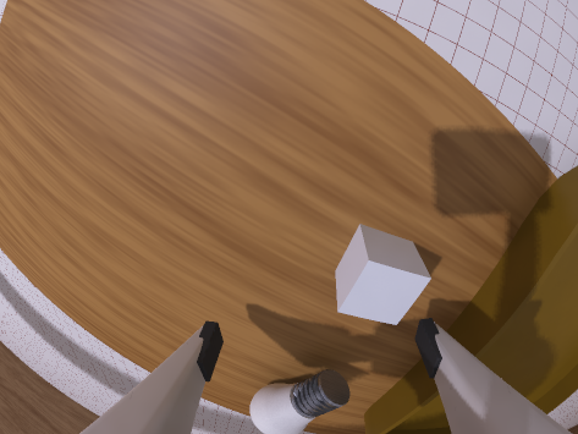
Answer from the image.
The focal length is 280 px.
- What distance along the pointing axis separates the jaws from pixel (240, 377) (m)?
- 0.031m.
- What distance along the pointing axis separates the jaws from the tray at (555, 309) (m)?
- 0.018m.
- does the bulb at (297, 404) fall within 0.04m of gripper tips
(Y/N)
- N.
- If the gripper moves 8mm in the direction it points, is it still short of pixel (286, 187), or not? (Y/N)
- Y.
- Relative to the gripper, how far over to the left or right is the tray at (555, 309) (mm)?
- 173mm right.
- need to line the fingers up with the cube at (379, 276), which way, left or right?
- Right.
